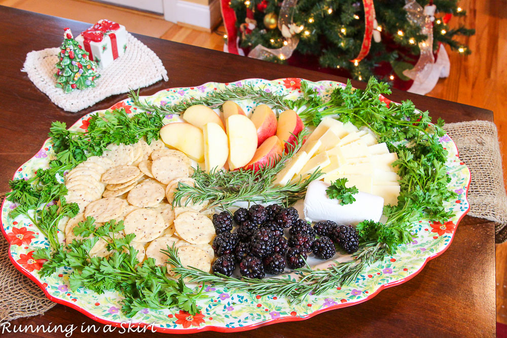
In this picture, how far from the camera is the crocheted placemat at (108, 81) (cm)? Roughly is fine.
79 cm

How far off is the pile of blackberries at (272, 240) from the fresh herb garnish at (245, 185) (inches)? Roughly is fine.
4 in

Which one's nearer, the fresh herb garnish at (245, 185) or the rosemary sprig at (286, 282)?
The rosemary sprig

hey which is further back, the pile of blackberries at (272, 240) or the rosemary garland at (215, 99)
The rosemary garland

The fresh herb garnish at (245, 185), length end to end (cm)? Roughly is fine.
17 cm

